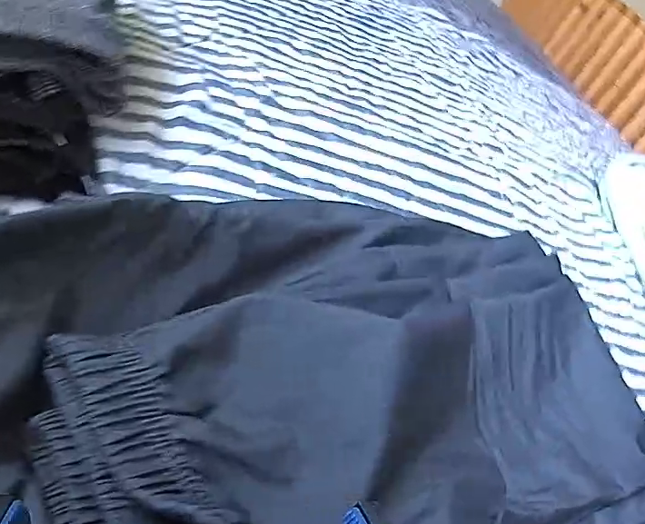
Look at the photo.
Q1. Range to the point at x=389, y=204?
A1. Approx. 15.4 in.

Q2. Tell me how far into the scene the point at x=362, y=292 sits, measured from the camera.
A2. Approx. 12.1 in.

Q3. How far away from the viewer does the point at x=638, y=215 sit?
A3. Approx. 26.1 in.

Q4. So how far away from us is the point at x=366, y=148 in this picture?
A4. Approx. 16.8 in.

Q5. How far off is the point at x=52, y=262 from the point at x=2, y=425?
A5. Approx. 2.7 in.

